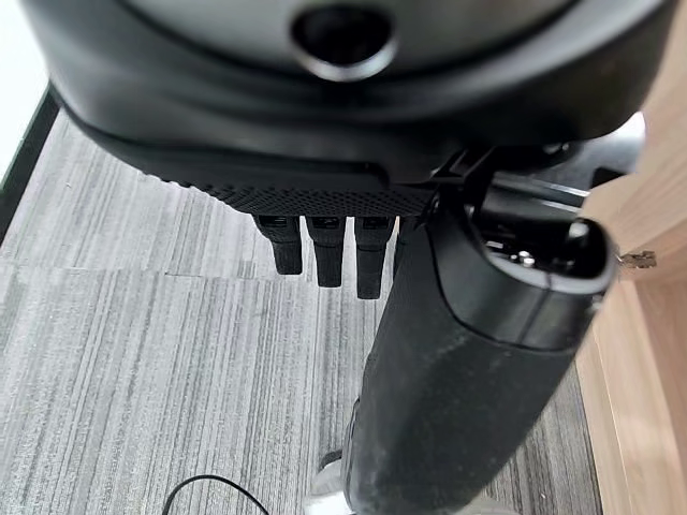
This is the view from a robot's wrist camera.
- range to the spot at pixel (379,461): 8 cm
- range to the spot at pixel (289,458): 51 cm
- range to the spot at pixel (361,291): 18 cm
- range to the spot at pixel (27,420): 50 cm
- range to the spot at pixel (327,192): 7 cm
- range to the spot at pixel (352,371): 56 cm
